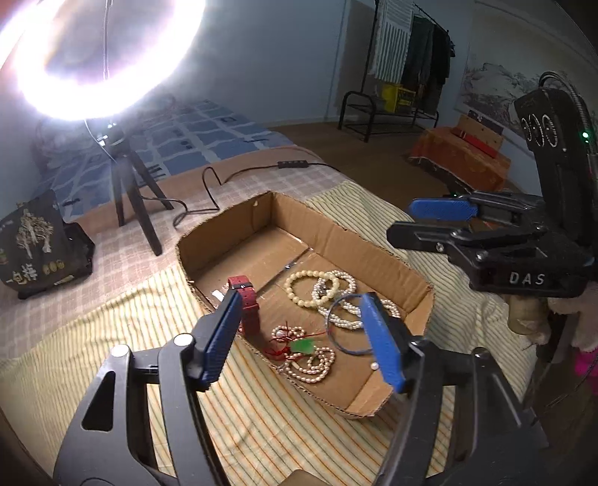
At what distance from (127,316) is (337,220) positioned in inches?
13.92

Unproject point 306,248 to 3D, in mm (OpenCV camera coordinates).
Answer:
(11, 17, 331)

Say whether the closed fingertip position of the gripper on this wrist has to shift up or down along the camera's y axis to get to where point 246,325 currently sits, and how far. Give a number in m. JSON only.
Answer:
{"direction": "down", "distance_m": 0.048}

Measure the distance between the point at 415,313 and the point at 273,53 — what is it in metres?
1.86

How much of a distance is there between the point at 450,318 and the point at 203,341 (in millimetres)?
324

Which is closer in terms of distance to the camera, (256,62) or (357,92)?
(256,62)

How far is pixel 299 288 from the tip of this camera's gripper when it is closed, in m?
0.15

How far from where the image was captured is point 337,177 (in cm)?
50.5

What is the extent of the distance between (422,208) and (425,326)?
0.370ft

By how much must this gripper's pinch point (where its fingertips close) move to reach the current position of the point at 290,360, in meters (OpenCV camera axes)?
(-0.009, 0.092, 0.080)

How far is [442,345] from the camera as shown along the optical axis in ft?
0.76

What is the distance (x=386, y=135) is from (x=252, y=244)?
84.06 inches

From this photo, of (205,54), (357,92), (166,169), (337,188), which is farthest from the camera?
(357,92)

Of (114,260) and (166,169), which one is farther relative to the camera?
(166,169)

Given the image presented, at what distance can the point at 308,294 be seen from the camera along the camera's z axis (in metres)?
0.28

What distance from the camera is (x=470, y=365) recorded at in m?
0.06

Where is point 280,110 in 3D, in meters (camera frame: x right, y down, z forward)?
(-0.161, -1.047, 1.730)

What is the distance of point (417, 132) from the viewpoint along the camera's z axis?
2.36m

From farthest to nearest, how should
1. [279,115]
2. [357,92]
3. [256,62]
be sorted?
[279,115] → [357,92] → [256,62]

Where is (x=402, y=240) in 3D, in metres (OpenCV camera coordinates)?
(0.068, 0.003, 0.141)

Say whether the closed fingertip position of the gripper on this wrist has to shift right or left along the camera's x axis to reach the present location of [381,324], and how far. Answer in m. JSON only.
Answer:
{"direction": "right", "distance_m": 0.035}

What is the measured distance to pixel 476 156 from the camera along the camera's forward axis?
1137 millimetres

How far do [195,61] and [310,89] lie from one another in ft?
3.38

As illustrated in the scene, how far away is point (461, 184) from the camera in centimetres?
128.1

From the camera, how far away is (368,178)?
50.19 inches

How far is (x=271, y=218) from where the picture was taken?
1.164 feet

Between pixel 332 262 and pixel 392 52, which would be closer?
pixel 332 262
